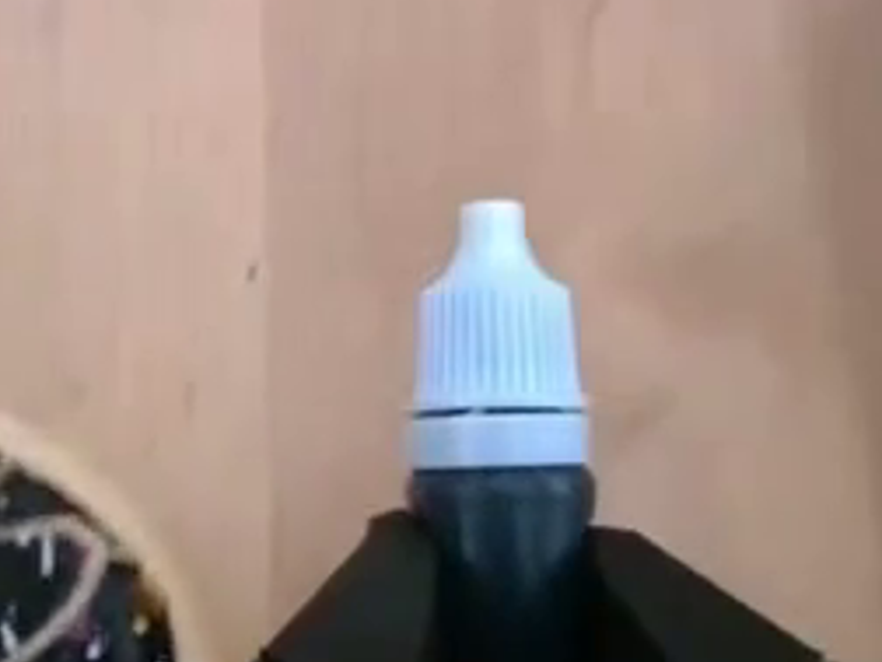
**Give me the depth of the white cap at x=498, y=418.
[a] 5.1 cm
[b] 18.7 cm
[c] 2.7 cm
[d] 9.8 cm**
d

**How wide is the white cap at x=498, y=418, so I know how far to open the claw, in cm?**
1.4 cm

